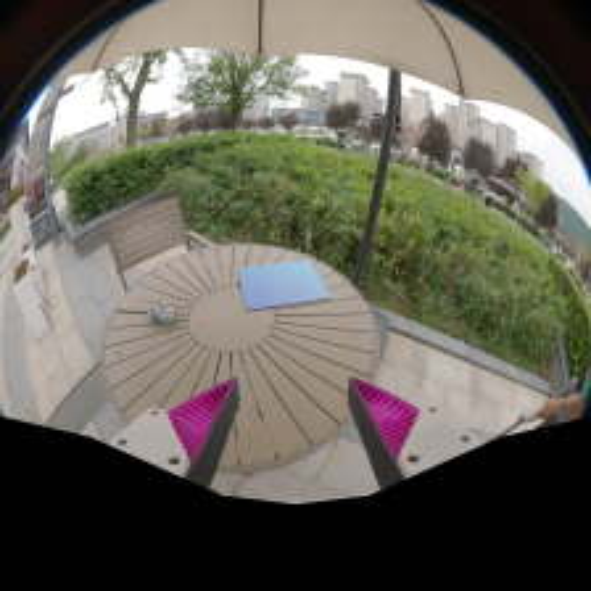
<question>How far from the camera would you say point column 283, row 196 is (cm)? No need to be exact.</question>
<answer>Estimated at 205 cm.</answer>
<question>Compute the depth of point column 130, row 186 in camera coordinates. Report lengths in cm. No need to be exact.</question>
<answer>249 cm from the camera.</answer>
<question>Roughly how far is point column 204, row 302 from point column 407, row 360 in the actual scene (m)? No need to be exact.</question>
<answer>Straight line: 1.43 m.</answer>
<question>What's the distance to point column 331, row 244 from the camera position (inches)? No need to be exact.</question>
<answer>Roughly 76 in from the viewpoint.</answer>
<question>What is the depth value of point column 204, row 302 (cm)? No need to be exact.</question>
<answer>Its depth is about 65 cm.</answer>
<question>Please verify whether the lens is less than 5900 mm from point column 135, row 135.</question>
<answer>Yes</answer>
